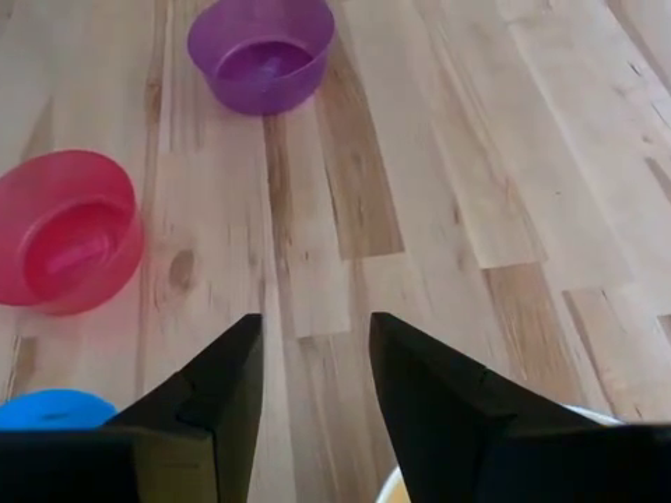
The gripper backs away from the purple bowl at (x=260, y=41) by moving to the right.
As seen in the photo, from the blue bowl at (x=52, y=410) the gripper is off to the right.
Against the blue bowl at (x=52, y=410), in depth from the camera, the purple bowl at (x=260, y=41) is farther.
Along the image's vertical axis, the blue bowl at (x=52, y=410) is displaced from the purple bowl at (x=260, y=41) in this direction: down.
